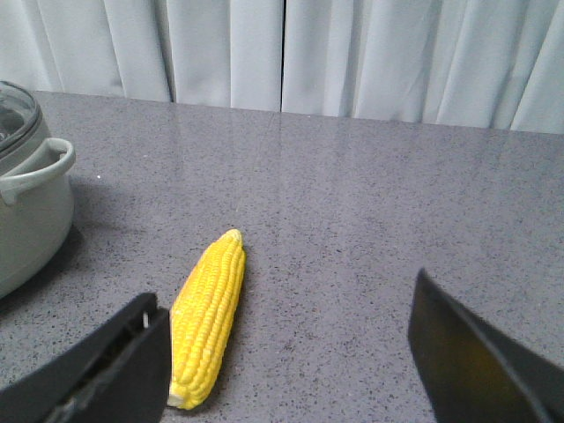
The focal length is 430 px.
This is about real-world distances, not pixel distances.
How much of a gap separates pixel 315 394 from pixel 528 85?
61.5 centimetres

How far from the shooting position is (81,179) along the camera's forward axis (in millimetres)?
565

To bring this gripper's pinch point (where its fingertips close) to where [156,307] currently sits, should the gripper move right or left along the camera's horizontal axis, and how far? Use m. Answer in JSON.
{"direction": "left", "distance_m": 0.033}

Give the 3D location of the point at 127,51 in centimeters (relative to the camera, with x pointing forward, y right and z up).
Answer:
(74.2, -25.8, 25.4)

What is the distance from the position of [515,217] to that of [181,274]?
0.397 metres

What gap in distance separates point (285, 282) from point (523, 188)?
0.369m

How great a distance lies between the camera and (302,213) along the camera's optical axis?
51.8 centimetres

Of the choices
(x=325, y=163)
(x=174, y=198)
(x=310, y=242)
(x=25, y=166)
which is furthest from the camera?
(x=325, y=163)

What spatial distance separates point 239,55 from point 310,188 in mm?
296

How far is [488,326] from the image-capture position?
0.294 feet

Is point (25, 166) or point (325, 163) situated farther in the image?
point (325, 163)

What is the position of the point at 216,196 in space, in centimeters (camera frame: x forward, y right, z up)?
(54.4, -7.9, 0.7)

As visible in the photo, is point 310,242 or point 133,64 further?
point 133,64

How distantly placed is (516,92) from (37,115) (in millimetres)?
686

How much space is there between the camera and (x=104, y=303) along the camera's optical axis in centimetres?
39.4

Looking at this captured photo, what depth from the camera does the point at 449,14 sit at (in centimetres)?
65.5

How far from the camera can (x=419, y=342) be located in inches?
4.28

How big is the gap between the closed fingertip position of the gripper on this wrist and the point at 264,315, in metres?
0.281

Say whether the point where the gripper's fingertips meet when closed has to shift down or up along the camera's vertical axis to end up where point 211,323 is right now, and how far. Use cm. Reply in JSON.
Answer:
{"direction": "down", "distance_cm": 6.0}

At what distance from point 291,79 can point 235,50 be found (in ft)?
0.339

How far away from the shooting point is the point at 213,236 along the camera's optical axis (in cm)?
47.8

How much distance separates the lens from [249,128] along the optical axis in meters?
0.710

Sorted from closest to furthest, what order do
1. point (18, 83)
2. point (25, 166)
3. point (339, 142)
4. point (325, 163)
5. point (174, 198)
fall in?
1. point (25, 166)
2. point (174, 198)
3. point (325, 163)
4. point (339, 142)
5. point (18, 83)

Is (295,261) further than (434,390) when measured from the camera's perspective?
Yes

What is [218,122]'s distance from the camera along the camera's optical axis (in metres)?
0.726

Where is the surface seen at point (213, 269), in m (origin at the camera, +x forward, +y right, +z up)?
(0.371, -0.056, -0.058)

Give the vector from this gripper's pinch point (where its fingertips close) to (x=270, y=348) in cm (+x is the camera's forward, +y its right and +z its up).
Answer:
(24.4, -1.1, -9.0)
